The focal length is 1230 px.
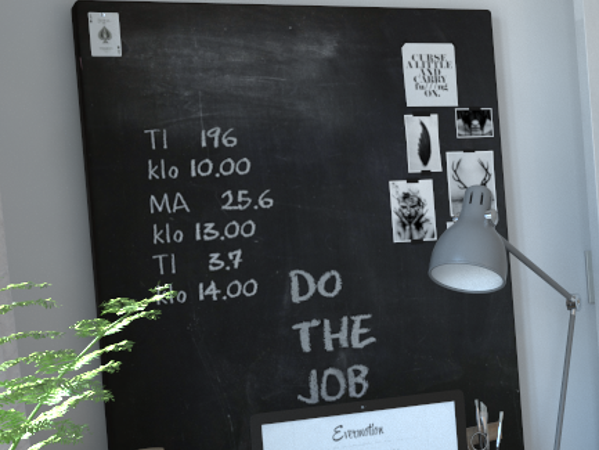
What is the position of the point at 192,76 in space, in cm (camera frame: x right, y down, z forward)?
(-22, -31, 262)

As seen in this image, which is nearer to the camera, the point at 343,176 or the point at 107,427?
the point at 107,427

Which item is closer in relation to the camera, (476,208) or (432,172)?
(476,208)

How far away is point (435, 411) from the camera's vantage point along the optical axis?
2.39 meters

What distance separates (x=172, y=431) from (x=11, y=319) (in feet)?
2.60

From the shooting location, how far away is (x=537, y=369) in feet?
9.53

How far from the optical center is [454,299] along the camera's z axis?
2.78 m

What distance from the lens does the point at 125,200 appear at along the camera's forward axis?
101 inches

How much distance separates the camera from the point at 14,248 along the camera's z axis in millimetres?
2532

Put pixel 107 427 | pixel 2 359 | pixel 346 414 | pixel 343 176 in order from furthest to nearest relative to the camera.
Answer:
pixel 343 176, pixel 107 427, pixel 346 414, pixel 2 359

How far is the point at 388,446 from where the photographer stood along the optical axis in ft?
7.71

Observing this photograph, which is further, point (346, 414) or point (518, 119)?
point (518, 119)

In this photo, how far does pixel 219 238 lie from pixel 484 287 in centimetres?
59

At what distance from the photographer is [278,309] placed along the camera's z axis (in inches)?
104

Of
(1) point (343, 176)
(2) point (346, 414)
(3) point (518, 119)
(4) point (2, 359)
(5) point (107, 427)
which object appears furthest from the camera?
(3) point (518, 119)

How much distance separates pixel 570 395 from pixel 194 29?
1.24 metres

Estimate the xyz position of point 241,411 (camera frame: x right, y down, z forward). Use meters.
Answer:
(-0.12, 0.40, 2.60)

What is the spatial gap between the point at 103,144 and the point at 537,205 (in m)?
1.05

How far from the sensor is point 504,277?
2.29m

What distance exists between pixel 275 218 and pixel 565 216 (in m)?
0.76

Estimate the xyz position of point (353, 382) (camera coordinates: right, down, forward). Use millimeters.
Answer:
(119, 347, 2686)

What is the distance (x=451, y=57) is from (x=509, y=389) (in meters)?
0.78

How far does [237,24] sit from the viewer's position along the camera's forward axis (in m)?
2.66
